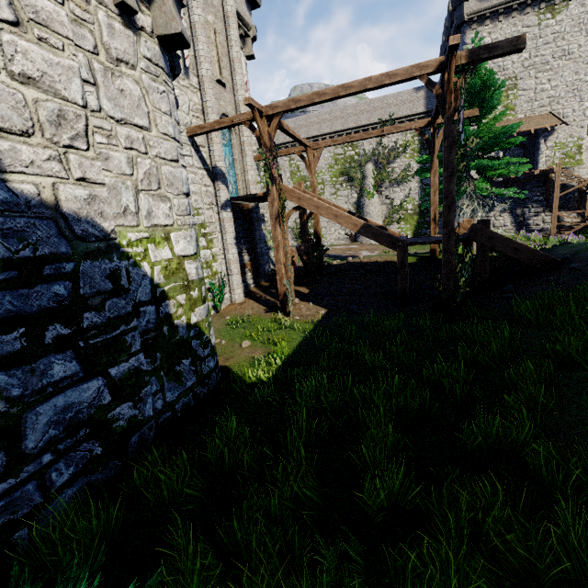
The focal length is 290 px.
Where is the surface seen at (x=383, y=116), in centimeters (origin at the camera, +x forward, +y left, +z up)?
(3331, -1015, 2014)

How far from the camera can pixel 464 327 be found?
8539 mm

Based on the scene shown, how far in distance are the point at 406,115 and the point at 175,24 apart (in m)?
34.1

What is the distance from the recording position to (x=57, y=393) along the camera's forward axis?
12.6 ft

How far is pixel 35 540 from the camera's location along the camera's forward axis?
3.26 metres

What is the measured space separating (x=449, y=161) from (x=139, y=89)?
27.8ft

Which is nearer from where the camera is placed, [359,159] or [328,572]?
[328,572]

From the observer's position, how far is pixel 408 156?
33812mm

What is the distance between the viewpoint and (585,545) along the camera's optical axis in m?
2.62

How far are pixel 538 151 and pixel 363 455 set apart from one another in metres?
35.2

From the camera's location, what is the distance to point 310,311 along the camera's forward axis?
12.3 meters

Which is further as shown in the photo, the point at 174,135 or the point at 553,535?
the point at 174,135

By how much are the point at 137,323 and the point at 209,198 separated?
31.7 ft

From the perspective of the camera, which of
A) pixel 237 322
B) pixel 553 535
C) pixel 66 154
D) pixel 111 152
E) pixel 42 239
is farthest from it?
pixel 237 322

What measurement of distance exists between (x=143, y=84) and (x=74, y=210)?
2.80 meters

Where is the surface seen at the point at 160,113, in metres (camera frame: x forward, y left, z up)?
(5.54, 2.52, 3.40)

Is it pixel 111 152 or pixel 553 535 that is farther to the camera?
pixel 111 152

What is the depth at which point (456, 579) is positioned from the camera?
265 cm

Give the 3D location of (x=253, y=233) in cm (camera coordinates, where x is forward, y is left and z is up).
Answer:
(1656, 230, 339)

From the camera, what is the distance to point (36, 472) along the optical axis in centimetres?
362

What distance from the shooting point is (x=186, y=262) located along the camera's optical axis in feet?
20.1

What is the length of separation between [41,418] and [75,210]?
2.75 meters

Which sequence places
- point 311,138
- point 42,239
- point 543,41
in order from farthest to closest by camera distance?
1. point 311,138
2. point 543,41
3. point 42,239
